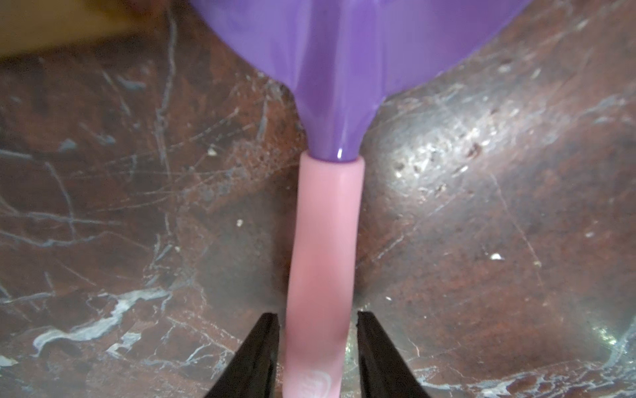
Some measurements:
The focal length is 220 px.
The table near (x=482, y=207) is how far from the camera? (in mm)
75 millimeters.

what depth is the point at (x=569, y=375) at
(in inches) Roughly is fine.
5 inches.

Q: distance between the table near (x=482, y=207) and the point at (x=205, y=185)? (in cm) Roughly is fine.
9 centimeters.

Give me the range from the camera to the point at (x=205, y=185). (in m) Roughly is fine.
0.07 meters.

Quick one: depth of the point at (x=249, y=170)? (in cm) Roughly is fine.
7 centimeters.

